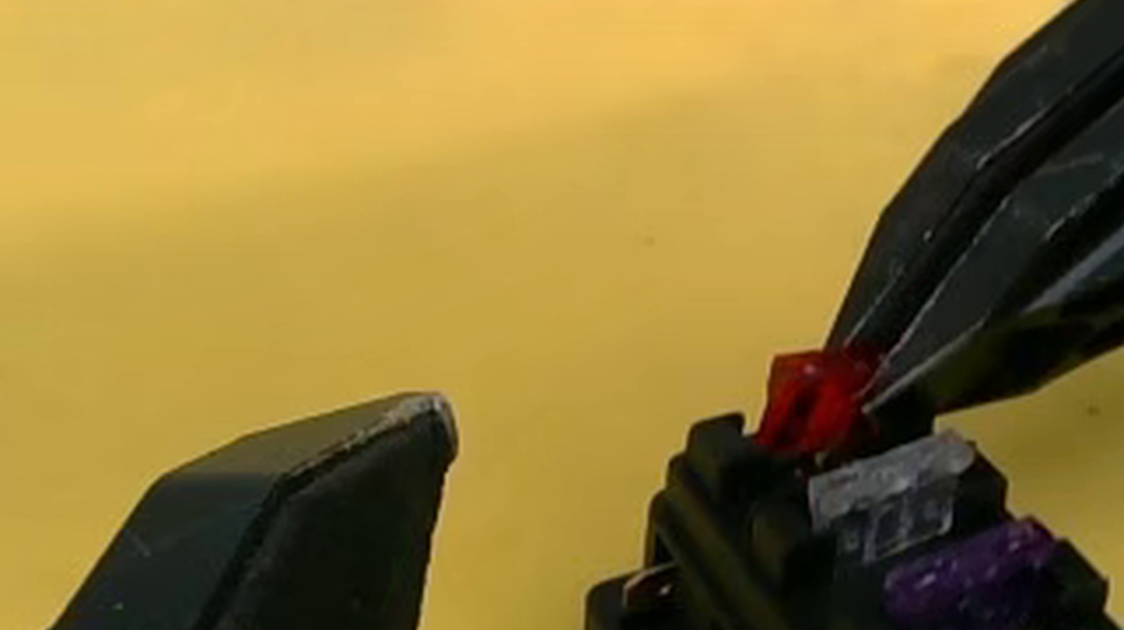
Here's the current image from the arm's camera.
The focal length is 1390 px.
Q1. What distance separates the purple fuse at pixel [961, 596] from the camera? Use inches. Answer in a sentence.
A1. Along the camera's viewing axis, the purple fuse at pixel [961, 596] is 5.5 in out.

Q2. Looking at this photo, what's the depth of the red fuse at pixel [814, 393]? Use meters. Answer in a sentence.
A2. The camera is separated from the red fuse at pixel [814, 393] by 0.158 m.

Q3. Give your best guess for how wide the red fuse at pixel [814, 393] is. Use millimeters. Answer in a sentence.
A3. The real-world width of the red fuse at pixel [814, 393] is close to 11 mm.

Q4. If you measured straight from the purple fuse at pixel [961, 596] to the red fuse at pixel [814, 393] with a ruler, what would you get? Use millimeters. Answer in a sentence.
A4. The vector from the purple fuse at pixel [961, 596] to the red fuse at pixel [814, 393] has a length of 31 mm.

